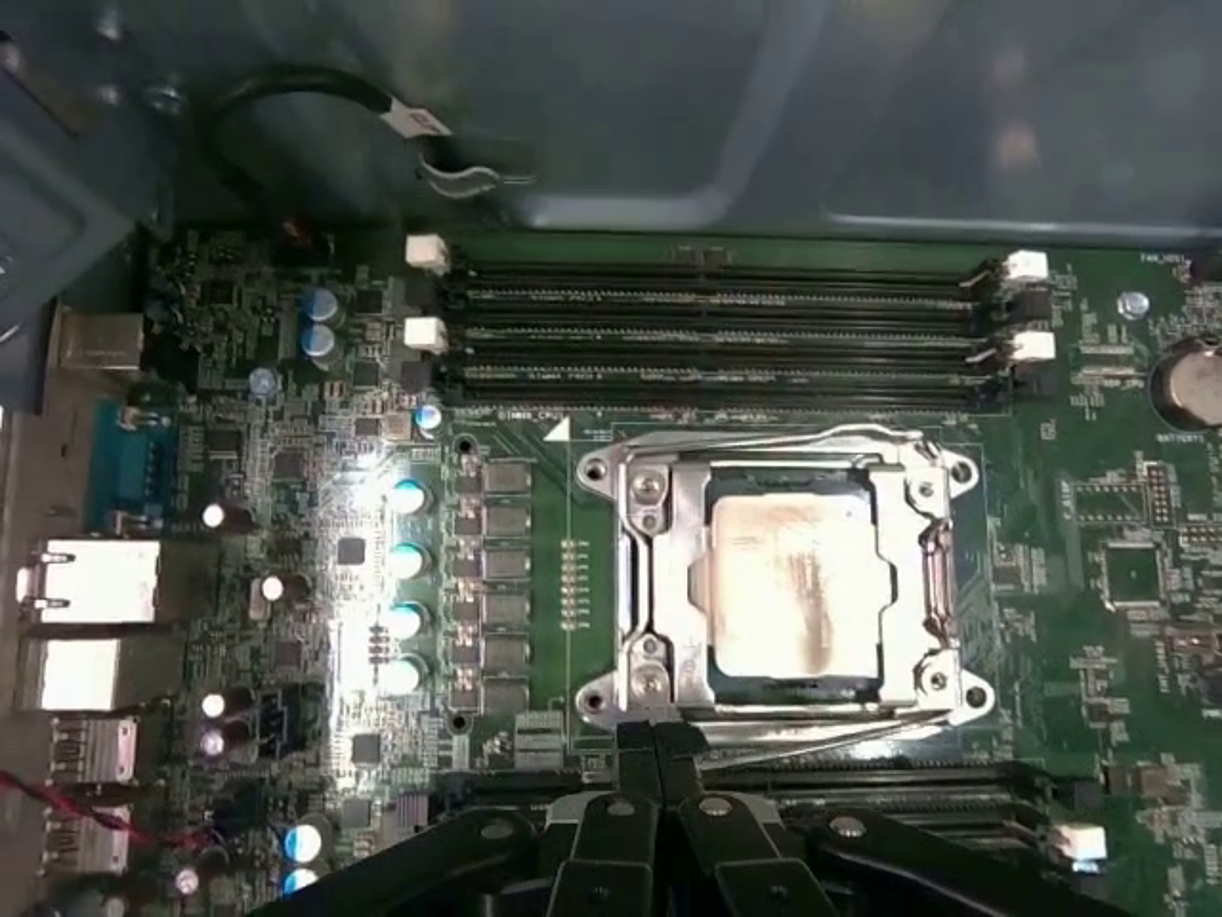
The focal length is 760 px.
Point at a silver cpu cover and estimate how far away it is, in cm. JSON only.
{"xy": [787, 587], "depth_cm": 18.0}
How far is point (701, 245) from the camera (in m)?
0.198
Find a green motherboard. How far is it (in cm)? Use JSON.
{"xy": [396, 488], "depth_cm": 17.7}
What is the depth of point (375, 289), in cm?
19.2
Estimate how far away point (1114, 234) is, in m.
0.199
